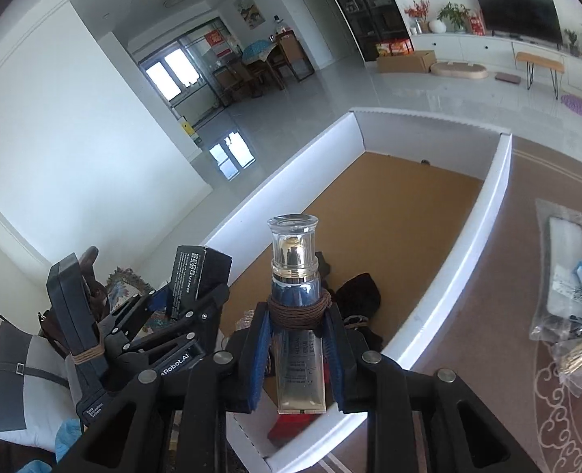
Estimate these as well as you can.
[request] I'd like to know the distance between pixel (x=241, y=169) and the glossy metallic tube at (x=298, y=332).
A: 2.2 meters
B: 1.2 meters
C: 0.7 meters
D: 0.4 meters
[reply] A
[request] what is distance of the glossy metallic tube at (x=298, y=332) to the camera
A: 0.2 meters
B: 0.1 meters
[reply] B
[request] Need depth of pixel (x=241, y=169) from the camera.
A: 21.0 meters
B: 4.6 meters
C: 9.9 meters
D: 2.2 meters
[reply] D
[request] Checking: how far is pixel (x=325, y=33) from my camera right now?
A: 2.2 meters
B: 1.5 meters
C: 3.2 meters
[reply] C
[request] From this vantage point, how far off is pixel (x=204, y=141)?
A: 3.6 meters
B: 2.4 meters
C: 5.3 meters
D: 1.6 meters
[reply] A
